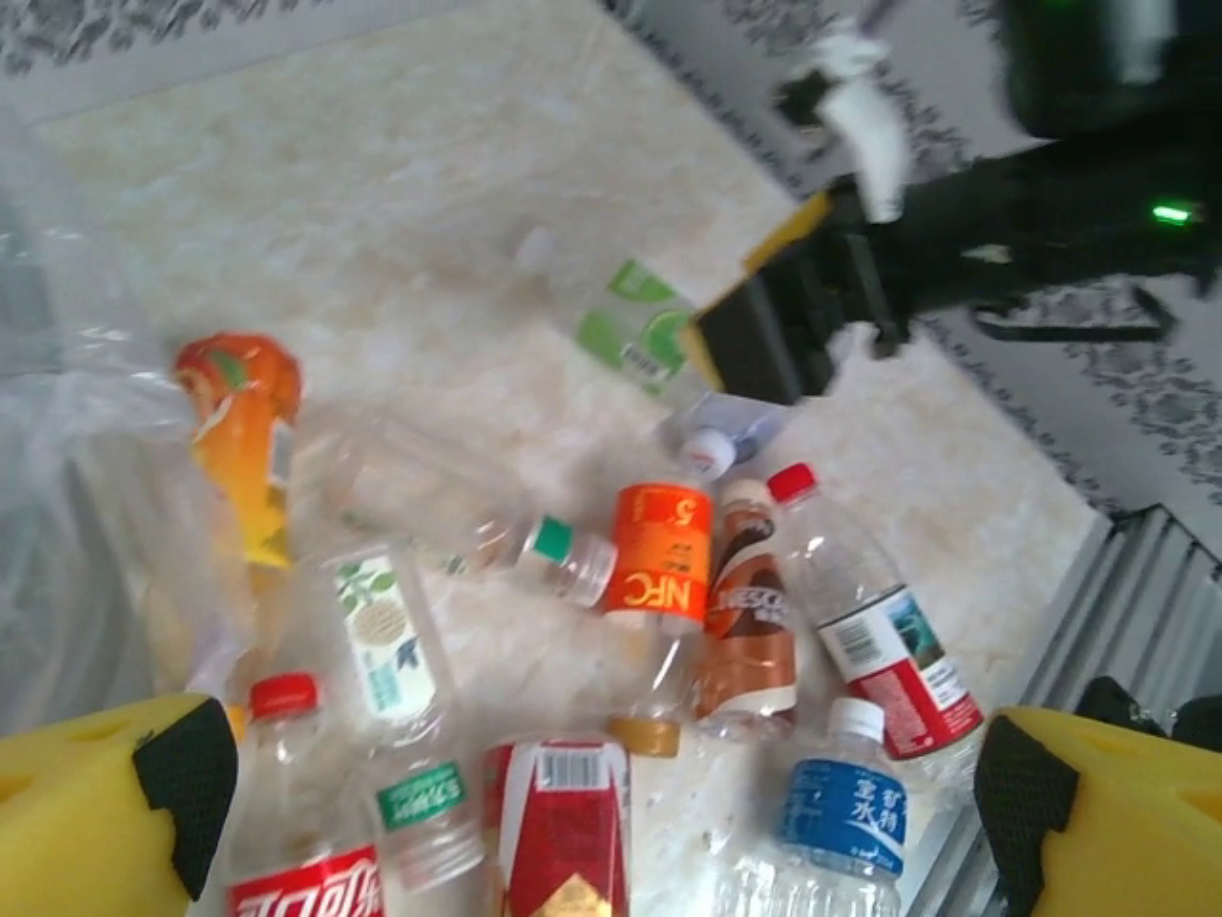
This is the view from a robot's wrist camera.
Q: Verify: width of the orange NFC bottle at 655,597 > 34 mm?
A: Yep.
Q: farther from camera: the green label at 434,791 or the brown Nescafe bottle at 749,669?
A: brown Nescafe bottle
Q: Confirm or deny: the brown Nescafe bottle at 749,669 is wider than 100 mm.
A: Nope.
Q: Tell me how long the orange NFC bottle at 655,597 is, end to end. Measure in mm. Number only.
A: 148
Q: How long is the brown Nescafe bottle at 749,669, as best you can tell (mm)? Number only.
A: 164
